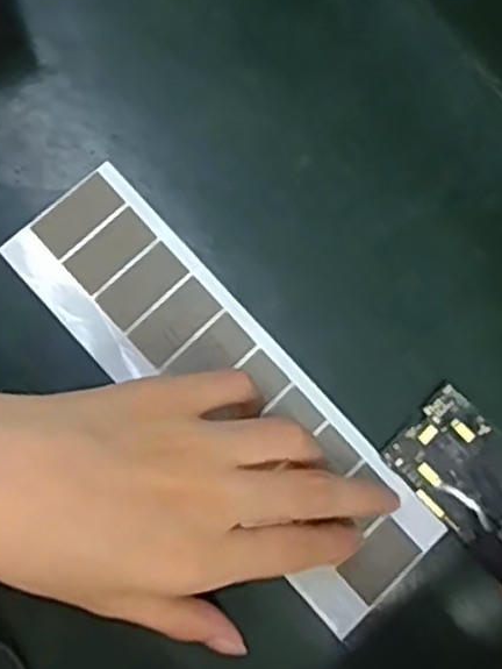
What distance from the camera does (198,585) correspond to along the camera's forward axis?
288 mm

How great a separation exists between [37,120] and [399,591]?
26.1 centimetres

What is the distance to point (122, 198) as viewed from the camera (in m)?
0.35

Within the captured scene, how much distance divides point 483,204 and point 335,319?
0.09 meters

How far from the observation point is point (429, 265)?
359 millimetres

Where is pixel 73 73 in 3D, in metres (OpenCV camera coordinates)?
(-0.084, -0.124, 0.358)

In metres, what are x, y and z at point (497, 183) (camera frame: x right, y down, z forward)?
(0.114, -0.071, 0.364)

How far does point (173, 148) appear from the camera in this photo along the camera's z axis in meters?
0.36

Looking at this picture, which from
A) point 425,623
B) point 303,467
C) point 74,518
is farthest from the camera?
point 425,623

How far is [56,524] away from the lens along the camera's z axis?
0.27 meters

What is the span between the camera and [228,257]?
0.36m

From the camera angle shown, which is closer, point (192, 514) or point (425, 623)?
point (192, 514)

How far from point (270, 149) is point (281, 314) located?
0.256 feet

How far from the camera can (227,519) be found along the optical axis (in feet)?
0.96

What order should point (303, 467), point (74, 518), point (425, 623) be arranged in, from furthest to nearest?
point (425, 623)
point (303, 467)
point (74, 518)

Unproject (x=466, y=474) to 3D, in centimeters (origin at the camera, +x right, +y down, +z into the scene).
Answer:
(9.1, 5.7, 35.1)

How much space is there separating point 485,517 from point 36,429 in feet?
0.64

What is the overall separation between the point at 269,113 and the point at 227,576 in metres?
0.20

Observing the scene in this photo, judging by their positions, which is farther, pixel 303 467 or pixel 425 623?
pixel 425 623

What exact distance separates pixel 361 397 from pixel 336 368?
0.054 ft

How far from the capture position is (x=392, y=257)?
358mm

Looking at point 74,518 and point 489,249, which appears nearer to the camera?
point 74,518

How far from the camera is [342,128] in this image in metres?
0.37
